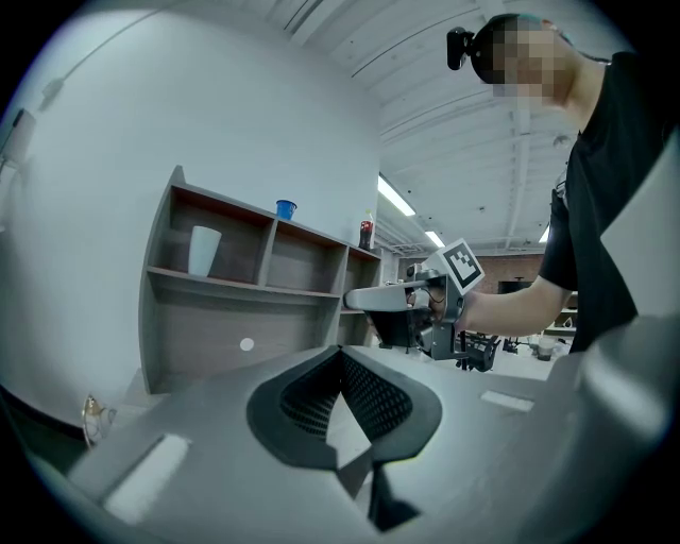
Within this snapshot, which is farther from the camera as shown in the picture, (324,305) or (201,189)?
(324,305)

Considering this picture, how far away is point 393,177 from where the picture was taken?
7.538 ft

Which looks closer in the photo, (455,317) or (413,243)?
(455,317)

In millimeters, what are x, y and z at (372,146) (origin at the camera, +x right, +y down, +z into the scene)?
(248, -950, 1038)

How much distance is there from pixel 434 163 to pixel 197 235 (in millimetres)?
2627

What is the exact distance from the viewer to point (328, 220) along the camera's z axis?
0.760 m

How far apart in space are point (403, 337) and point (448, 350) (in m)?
0.070

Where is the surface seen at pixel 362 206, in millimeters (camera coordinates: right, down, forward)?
(139, -385, 931)

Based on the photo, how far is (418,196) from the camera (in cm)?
265.0

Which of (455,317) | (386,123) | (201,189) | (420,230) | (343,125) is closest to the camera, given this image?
(455,317)

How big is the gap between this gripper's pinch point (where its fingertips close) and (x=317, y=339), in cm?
64.8

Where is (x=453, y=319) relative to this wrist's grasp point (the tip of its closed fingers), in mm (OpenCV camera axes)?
(132, 8, 60)

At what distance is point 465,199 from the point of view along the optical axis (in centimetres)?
236.0

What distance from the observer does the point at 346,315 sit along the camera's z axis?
2.704 ft

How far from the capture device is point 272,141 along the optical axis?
0.550 m

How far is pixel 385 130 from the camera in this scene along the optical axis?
57.84 inches

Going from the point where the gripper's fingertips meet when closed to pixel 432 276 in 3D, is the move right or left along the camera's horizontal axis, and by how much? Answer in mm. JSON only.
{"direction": "right", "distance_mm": 113}

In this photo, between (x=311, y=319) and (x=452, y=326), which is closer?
(x=452, y=326)

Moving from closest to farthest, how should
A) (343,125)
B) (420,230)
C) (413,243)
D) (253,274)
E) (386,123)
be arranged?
(253,274)
(343,125)
(386,123)
(420,230)
(413,243)

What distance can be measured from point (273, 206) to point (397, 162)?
2.161m

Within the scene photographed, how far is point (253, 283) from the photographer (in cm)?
50.0

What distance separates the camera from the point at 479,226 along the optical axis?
313.2cm

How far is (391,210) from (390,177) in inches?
42.70

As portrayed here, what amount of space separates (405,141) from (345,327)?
7.108 ft

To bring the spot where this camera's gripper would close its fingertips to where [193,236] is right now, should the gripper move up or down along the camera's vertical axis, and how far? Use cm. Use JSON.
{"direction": "up", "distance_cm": 13.8}

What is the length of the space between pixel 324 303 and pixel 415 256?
219.26 inches

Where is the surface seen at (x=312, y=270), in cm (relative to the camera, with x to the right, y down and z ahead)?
(-11.9, 0.3, 69.5)
